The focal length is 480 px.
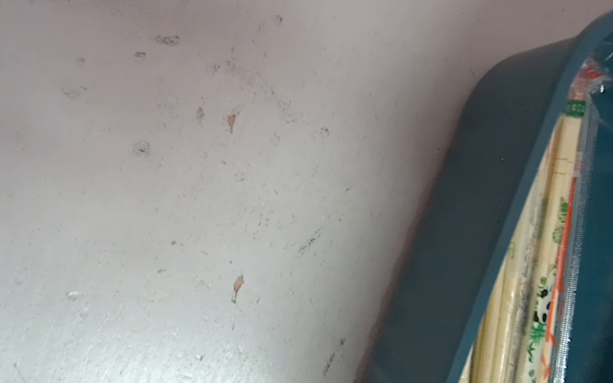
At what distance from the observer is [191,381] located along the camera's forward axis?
191mm

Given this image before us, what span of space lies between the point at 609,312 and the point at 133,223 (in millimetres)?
261

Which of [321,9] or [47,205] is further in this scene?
[321,9]

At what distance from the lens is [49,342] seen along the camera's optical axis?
0.170 meters

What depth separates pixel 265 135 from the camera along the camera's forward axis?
0.622ft

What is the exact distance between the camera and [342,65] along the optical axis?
19.8 centimetres

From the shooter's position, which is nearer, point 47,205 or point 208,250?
point 47,205

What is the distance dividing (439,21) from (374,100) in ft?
0.148

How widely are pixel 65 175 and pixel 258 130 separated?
7.1 centimetres

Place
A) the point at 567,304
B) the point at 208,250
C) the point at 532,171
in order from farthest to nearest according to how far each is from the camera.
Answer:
the point at 567,304, the point at 208,250, the point at 532,171

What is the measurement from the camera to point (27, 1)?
0.512ft

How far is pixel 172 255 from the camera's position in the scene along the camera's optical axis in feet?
0.598

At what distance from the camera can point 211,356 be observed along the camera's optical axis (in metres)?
0.193

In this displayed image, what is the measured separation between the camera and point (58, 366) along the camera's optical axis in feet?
0.565

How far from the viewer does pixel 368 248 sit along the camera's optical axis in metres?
0.213

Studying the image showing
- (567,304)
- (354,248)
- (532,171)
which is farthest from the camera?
(567,304)

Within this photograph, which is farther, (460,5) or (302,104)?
(460,5)

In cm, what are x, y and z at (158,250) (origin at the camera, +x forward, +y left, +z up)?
(18.0, 5.6, -2.1)

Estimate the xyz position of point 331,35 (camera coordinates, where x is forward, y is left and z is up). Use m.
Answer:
(0.195, -0.010, 0.059)

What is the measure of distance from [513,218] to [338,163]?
0.238 feet

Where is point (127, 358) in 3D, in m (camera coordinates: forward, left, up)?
(0.181, 0.069, -0.060)

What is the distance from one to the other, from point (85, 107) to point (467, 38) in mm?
162
